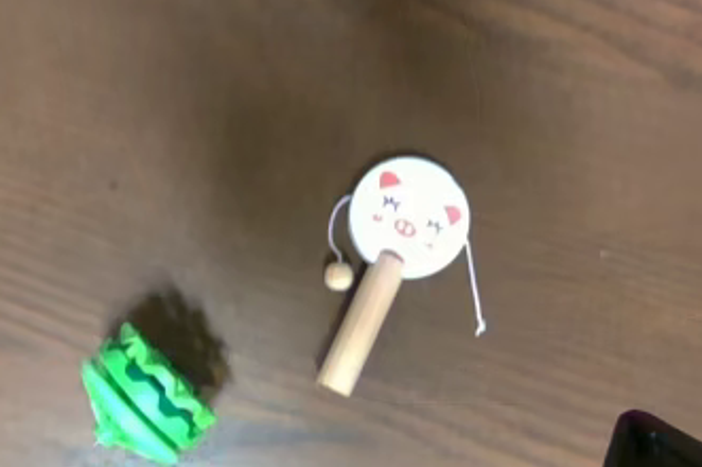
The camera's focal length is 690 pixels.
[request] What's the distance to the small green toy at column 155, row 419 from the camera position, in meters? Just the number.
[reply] 0.240
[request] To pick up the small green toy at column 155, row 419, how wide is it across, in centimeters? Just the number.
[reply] 4.7
